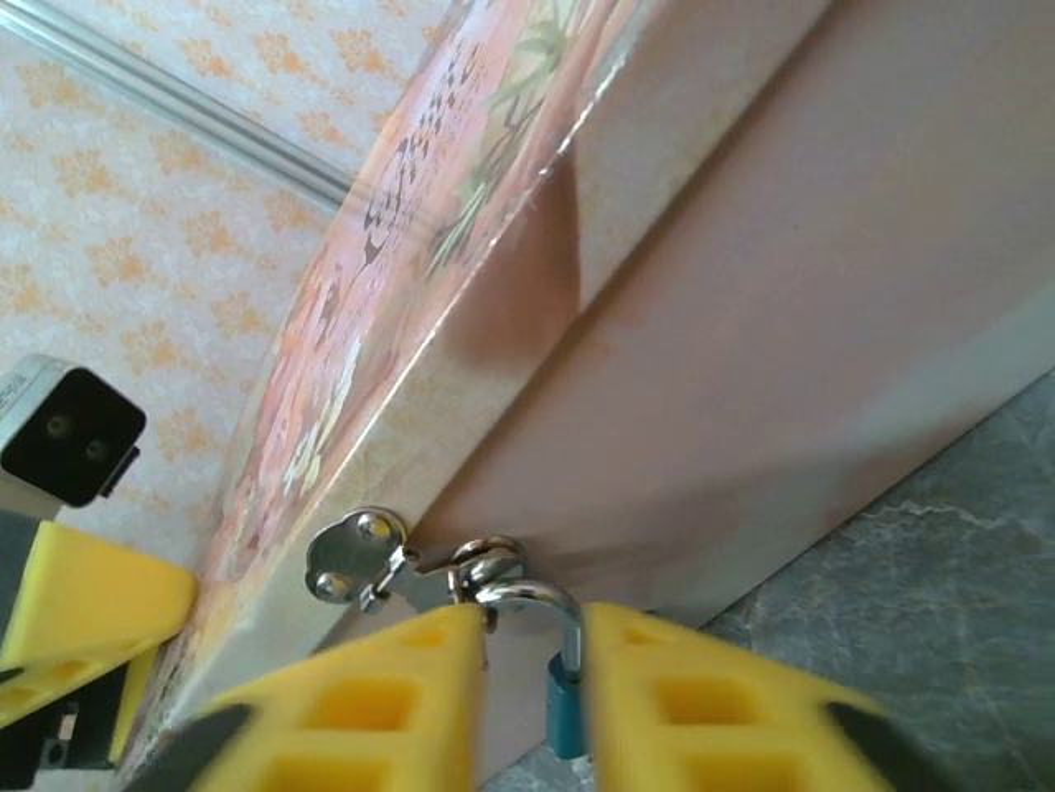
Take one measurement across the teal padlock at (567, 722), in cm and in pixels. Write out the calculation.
Actual size ≈ 1.3 cm
Edge pixels: (567, 674), (567, 759)
Apparent size = 759 - 674 = 85 px
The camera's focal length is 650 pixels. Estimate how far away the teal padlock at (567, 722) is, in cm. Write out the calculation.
Distance = focal length · actual size / apparent size = 650 · 1.3 / 85 = 9.9 cm
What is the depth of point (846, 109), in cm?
7.0
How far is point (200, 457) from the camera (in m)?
0.673
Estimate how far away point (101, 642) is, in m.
0.150
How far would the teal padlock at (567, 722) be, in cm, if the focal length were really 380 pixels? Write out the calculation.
Distance = focal length · actual size / apparent size = 380 · 1.3 / 85 = 5.8 cm
